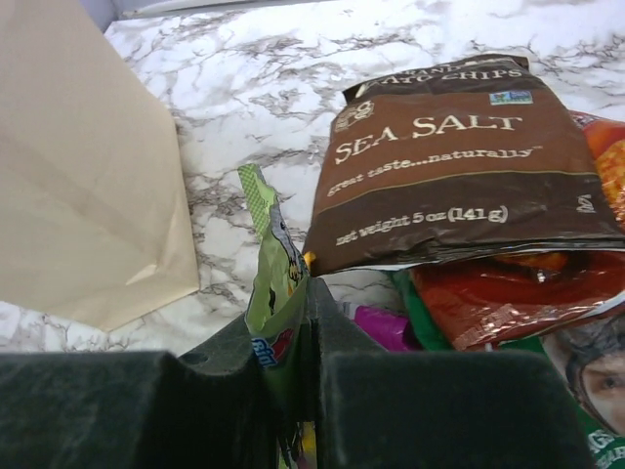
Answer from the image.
Estimate, in the real 3D scene, the distance from the point at (104, 337) to the point at (471, 33). Tell me briefly.
Answer:
About 49.8 cm apart.
Camera distance of the point at (205, 106)? Tell me briefly.
Answer:
Somewhere near 49.9 cm.
Depth of the point at (276, 272) from the viewer? Tell me briefly.
Answer:
I'd estimate 9.7 cm.
Which one is more distant from the lens: the point at (104, 337) or the point at (179, 106)? Tell me briefly.
Answer:
I think the point at (179, 106).
